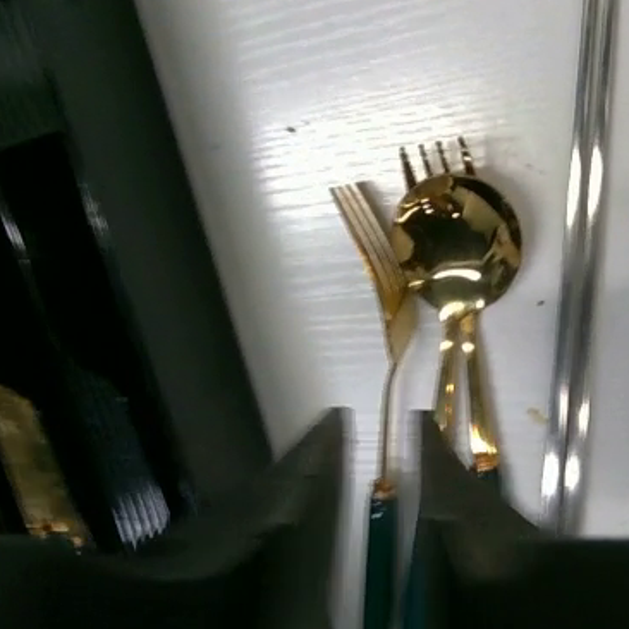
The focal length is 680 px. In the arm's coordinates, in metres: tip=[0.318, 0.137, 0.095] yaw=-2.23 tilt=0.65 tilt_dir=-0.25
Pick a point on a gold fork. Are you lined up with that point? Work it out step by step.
Gold fork: pixel (368, 234)
Going straight down, the gripper lands at: (458, 331)
Offset right in the picture ≈ -0.030 m
Offset up in the picture ≈ 0.031 m
Picture right, in the arm's axes = (cos(yaw), sin(yaw)) = (cos(-2.23), sin(-2.23)) = (-0.612, -0.790)
Picture up, in the arm's axes = (-sin(yaw), cos(yaw)) = (0.790, -0.612)
Move = offset right * picture right + offset up * picture up = -0.030 * (-0.612, -0.790) + 0.031 * (0.790, -0.612) = (0.043, 0.005) m
Target = tip + move = (0.318, 0.137) + (0.043, 0.005) = (0.361, 0.142) m
Distance to move = sqrt(0.043^2 + 0.005^2) = 0.043 m
Lined up (within 0.02 m)? 0.043 >= 0.02, so no
